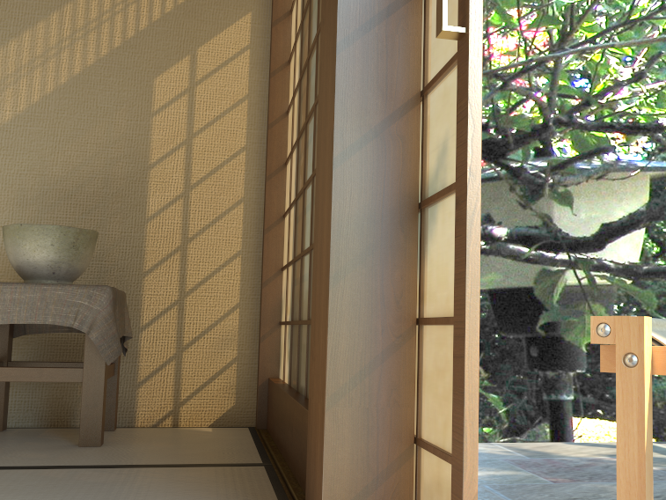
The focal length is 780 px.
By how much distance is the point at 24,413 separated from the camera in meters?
3.49

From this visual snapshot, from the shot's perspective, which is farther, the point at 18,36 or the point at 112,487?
the point at 18,36

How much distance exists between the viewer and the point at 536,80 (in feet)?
26.3

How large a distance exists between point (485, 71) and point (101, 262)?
5775mm

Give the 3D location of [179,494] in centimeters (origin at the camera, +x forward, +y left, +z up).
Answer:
(211, 41, -65)

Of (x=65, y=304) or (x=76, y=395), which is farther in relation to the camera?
(x=76, y=395)

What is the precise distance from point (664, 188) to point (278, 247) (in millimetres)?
4898

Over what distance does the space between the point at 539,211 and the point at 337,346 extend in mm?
6629

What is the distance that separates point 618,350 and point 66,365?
96.8 inches

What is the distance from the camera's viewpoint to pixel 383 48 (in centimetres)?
169

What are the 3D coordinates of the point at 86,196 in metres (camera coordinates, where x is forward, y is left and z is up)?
(3.62, 1.12, 0.24)

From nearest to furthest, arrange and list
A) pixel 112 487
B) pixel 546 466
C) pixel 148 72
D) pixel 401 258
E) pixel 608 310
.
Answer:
pixel 401 258
pixel 112 487
pixel 546 466
pixel 148 72
pixel 608 310

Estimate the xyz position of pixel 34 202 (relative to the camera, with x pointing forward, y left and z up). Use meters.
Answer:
(3.59, 1.33, 0.21)

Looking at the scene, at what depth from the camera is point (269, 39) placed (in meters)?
3.83

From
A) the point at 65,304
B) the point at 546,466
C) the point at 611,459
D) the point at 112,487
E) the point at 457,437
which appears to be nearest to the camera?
the point at 457,437

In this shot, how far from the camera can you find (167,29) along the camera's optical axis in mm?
3753

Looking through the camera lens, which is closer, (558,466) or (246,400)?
(558,466)

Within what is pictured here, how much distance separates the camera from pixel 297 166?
319cm

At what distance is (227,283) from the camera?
145 inches

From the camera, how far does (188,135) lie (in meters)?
3.72

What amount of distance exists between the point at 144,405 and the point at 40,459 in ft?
3.16

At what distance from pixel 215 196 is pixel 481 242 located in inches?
194

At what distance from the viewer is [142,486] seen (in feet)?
7.25
